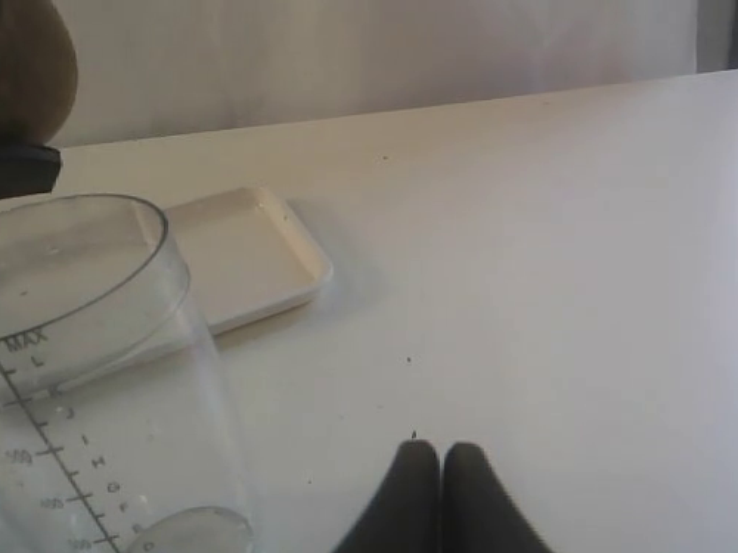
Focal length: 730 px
L/R of the white tray @ column 257, row 264 w.r.t. gripper: left
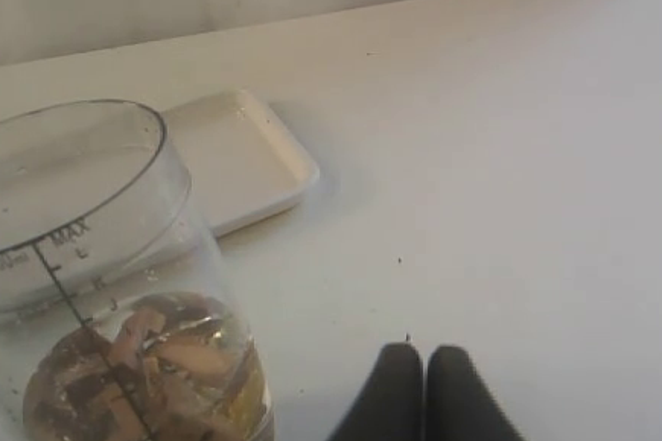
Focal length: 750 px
L/R of the white tray @ column 251, row 169 w.r.t. gripper: left
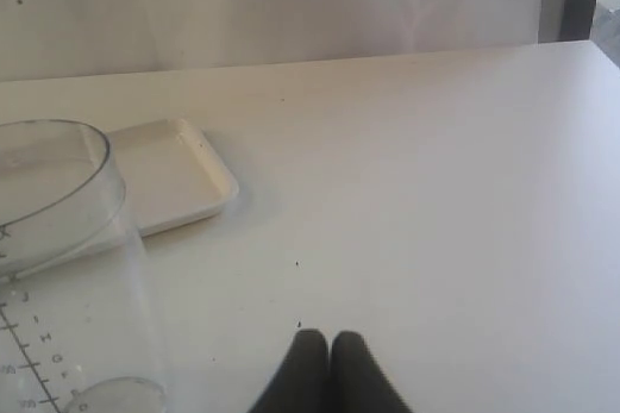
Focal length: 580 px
L/R of the white tray @ column 181, row 182 w.r.t. gripper: left
